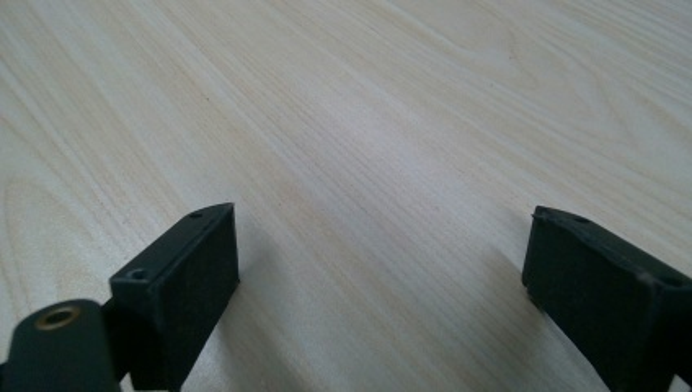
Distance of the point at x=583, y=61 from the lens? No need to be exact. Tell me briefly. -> 14 centimetres.
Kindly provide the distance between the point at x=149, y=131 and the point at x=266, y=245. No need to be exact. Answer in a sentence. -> It's about 6 centimetres.
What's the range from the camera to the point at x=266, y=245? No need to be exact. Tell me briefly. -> Close to 11 centimetres.
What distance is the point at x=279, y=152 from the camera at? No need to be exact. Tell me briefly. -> Roughly 12 centimetres from the viewpoint.
